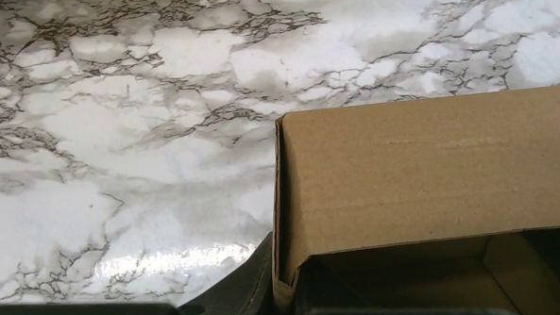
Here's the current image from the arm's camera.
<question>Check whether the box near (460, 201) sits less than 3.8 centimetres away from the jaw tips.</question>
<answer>No.</answer>
